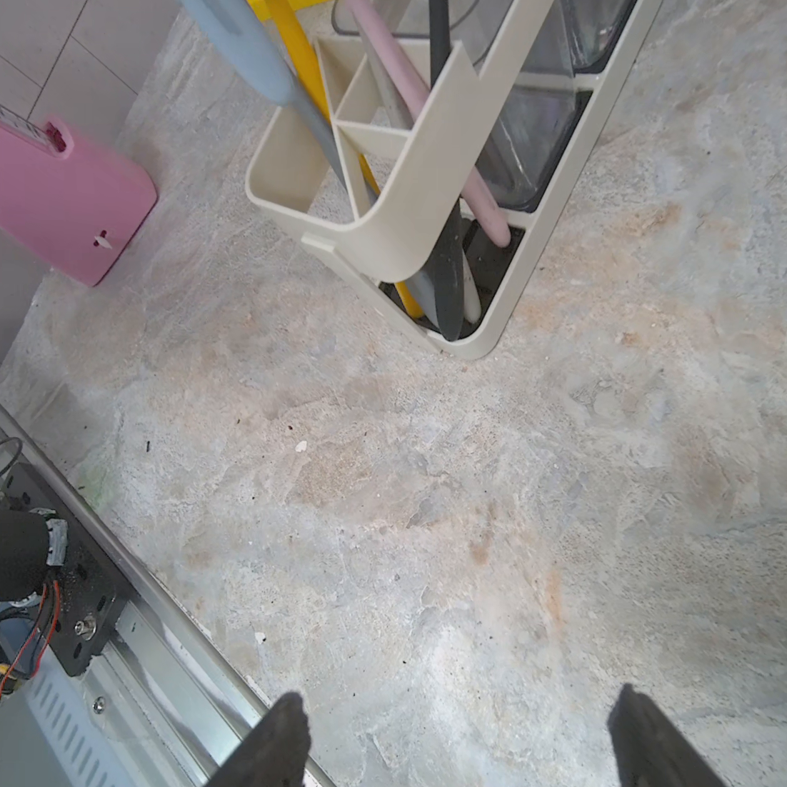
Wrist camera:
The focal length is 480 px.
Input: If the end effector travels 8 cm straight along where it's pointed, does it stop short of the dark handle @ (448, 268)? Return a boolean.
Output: True
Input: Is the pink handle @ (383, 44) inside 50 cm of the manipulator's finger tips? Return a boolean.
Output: True
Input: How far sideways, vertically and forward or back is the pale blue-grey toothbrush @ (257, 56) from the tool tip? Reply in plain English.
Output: To get to the pale blue-grey toothbrush @ (257, 56): 7.7 cm to the left, 12.7 cm up and 15.4 cm forward.
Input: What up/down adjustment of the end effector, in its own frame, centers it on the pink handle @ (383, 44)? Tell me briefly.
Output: Go 13.1 cm up.
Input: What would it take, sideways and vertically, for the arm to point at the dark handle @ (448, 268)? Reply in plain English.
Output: 0.8 cm to the left and 5.5 cm up in the gripper frame.
